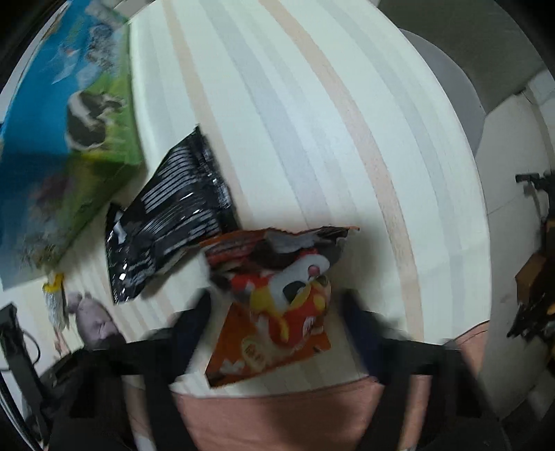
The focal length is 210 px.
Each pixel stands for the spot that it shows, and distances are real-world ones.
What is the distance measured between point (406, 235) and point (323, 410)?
0.168 meters

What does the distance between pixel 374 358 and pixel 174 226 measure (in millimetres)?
123

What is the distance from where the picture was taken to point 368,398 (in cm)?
13.4

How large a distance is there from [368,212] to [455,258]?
7.4 cm

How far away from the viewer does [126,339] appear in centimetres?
17.4

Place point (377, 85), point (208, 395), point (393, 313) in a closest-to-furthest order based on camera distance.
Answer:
point (377, 85)
point (393, 313)
point (208, 395)

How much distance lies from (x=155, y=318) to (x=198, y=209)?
0.381ft

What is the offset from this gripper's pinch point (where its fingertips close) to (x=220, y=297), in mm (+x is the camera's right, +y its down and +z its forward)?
(-39, 5, 9)

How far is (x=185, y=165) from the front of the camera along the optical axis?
0.377ft

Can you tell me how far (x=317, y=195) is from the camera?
0.117 m

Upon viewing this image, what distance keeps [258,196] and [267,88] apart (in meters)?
0.070

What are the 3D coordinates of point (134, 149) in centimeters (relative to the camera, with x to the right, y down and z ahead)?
(-10.5, -6.3, 12.3)

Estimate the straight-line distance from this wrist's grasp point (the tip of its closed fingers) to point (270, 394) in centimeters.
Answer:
10.5

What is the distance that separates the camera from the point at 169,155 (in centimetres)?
11.6

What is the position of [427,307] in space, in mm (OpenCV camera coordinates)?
(104, 50, 114)

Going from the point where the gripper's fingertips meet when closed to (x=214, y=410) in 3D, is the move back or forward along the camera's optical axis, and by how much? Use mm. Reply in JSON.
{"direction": "forward", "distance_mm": 40}

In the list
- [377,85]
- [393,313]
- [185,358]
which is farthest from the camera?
[393,313]

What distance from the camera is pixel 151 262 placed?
12.4cm

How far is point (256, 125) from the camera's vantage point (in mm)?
116

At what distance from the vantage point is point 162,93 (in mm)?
123

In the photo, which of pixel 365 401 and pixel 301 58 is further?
pixel 365 401

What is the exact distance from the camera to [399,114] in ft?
0.325

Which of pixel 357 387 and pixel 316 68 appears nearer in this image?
pixel 316 68

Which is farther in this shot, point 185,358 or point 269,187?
point 269,187

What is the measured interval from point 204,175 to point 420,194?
0.128m

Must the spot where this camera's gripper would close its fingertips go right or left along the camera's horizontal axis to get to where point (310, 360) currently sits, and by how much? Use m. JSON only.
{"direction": "right", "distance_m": 0.024}

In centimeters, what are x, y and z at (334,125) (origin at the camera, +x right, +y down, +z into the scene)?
(3.3, -6.3, 10.8)
